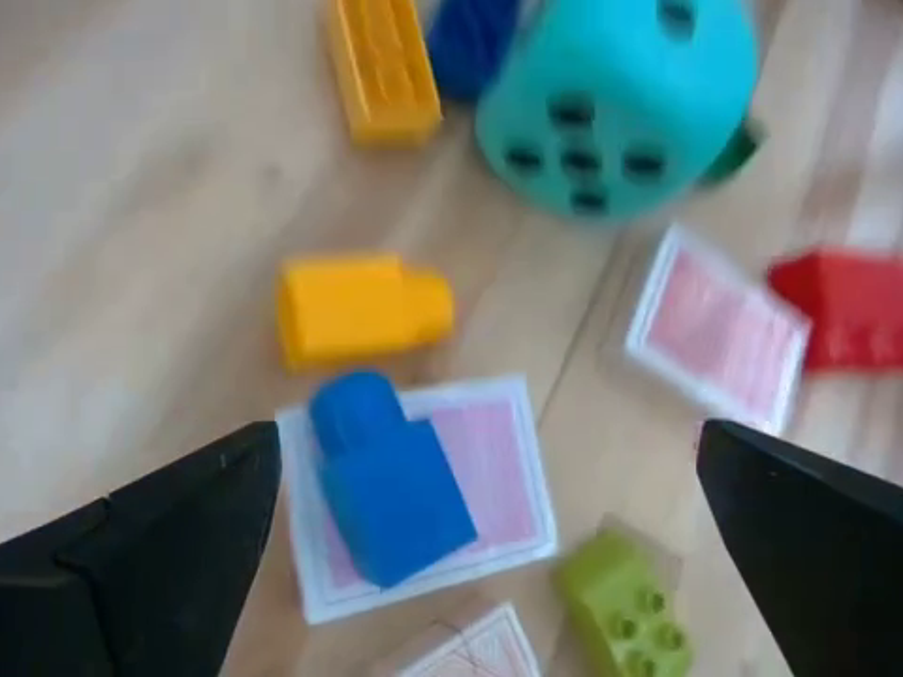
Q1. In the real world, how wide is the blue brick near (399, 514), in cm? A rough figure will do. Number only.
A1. 3

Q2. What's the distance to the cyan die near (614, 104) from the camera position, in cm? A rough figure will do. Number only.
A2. 20

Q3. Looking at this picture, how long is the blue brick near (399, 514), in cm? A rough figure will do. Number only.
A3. 6

